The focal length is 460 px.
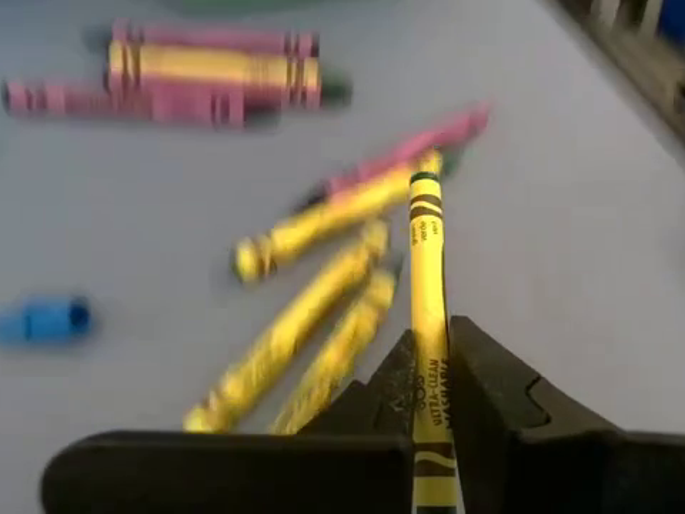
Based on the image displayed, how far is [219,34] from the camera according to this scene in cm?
19.9

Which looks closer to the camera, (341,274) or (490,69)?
(341,274)

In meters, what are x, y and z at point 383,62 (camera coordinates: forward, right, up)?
(0.208, 0.019, 0.088)

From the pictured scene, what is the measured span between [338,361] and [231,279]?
4.3cm

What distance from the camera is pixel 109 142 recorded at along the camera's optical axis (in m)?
0.165

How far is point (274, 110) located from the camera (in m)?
0.182

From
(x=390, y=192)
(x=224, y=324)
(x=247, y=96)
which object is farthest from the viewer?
(x=247, y=96)

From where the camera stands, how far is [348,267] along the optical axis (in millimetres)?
135

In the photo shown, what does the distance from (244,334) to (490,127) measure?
132 millimetres

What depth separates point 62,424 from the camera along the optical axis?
114 millimetres

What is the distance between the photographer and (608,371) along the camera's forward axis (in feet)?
0.439

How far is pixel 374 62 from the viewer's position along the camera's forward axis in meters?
0.207

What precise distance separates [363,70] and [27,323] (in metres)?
0.156

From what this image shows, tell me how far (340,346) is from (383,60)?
14.3cm

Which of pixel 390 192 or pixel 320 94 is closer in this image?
pixel 390 192

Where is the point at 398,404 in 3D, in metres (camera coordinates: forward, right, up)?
(0.064, 0.008, -0.021)

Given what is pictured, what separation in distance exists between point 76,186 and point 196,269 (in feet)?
0.168

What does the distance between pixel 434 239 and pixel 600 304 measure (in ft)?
0.252

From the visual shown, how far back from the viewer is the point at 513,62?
0.220 m

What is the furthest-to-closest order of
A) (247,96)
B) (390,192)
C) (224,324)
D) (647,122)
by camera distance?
(647,122) → (247,96) → (390,192) → (224,324)

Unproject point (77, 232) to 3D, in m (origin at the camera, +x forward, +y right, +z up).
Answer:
(0.144, -0.080, 0.007)

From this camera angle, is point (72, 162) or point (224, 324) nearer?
point (224, 324)

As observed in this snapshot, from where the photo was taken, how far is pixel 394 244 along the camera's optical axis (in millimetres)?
150
